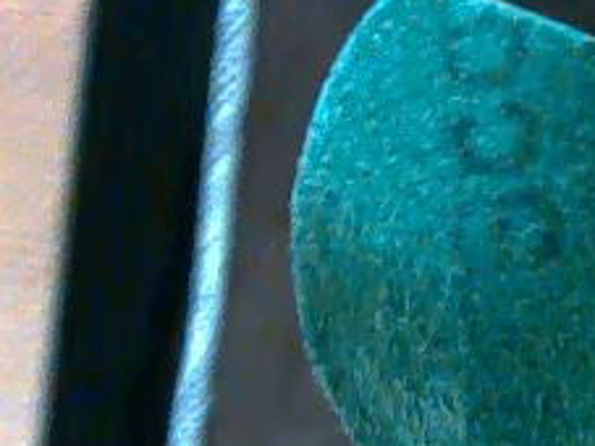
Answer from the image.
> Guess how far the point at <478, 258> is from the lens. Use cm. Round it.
9 cm
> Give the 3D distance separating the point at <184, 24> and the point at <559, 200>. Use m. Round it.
0.09 m
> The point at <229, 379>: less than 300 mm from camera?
yes
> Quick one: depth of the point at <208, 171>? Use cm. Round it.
17 cm
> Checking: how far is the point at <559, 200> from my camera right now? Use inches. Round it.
3 in
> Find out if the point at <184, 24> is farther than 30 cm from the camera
no
